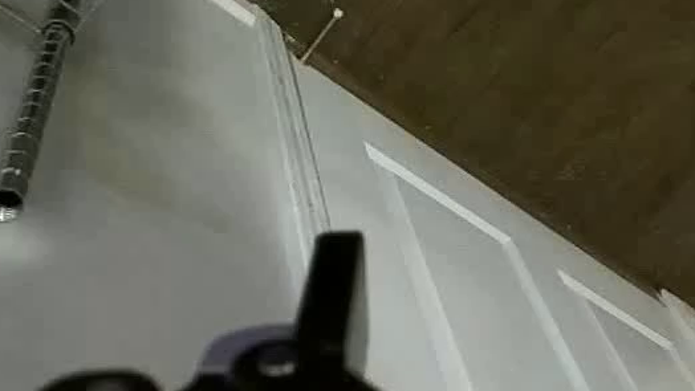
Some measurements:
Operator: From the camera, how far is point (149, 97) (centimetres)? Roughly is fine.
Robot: Point (149, 97) sits about 104 centimetres away.
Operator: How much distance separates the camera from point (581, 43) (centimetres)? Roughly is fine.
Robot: It's about 169 centimetres away.
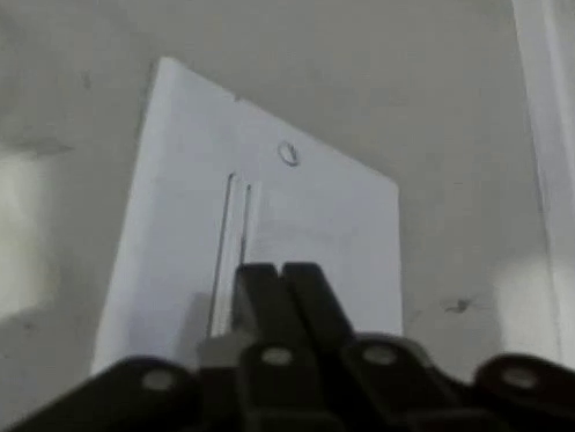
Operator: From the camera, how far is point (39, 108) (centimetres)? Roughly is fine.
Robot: Point (39, 108) sits about 19 centimetres away.
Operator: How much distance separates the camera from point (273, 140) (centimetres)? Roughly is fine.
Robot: It's about 23 centimetres away.
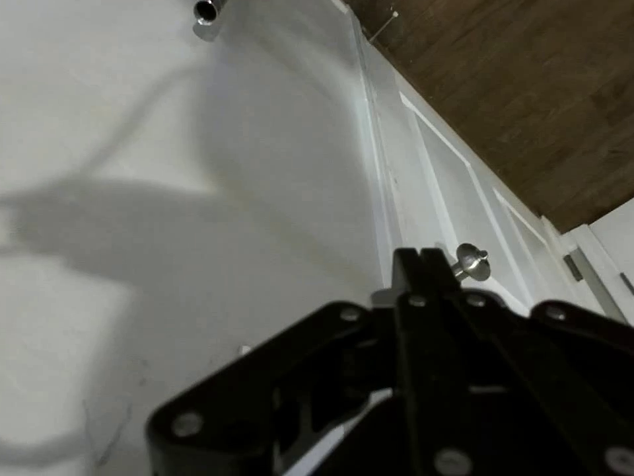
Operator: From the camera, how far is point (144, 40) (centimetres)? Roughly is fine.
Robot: Point (144, 40) sits about 43 centimetres away.
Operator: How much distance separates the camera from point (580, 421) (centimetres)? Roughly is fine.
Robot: It's about 8 centimetres away.
